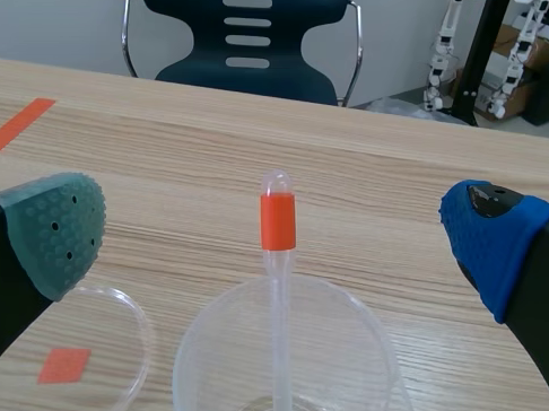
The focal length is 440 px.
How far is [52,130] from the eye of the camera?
1.313 feet

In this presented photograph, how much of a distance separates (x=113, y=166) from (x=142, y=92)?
118 mm

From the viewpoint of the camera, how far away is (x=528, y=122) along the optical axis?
1737mm

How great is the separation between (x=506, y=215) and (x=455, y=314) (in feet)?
0.683

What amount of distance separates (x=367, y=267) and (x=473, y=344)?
3.20 inches

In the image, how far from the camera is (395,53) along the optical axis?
154.5cm

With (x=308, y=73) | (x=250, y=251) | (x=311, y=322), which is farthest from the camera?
(x=308, y=73)

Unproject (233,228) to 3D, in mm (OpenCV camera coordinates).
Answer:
(-29, 16, 322)

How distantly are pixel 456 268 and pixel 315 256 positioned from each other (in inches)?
3.89

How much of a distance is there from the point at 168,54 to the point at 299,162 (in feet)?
3.062

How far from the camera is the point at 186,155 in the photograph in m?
0.381

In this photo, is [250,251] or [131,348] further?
[250,251]

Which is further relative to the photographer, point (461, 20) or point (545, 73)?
point (545, 73)

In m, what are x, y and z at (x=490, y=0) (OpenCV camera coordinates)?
(0.707, -0.673, 1.352)

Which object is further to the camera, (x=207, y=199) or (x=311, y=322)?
(x=207, y=199)

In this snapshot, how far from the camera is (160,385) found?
24.1 centimetres

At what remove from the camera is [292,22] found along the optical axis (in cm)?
99.8

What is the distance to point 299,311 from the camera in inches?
6.97

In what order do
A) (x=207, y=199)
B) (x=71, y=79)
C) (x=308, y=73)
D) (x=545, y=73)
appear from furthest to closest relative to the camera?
1. (x=545, y=73)
2. (x=308, y=73)
3. (x=71, y=79)
4. (x=207, y=199)

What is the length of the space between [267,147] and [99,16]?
87.9 cm

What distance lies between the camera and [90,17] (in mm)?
1053

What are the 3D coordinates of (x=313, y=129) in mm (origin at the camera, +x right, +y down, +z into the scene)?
(37, -72, 414)

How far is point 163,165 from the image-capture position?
370 millimetres
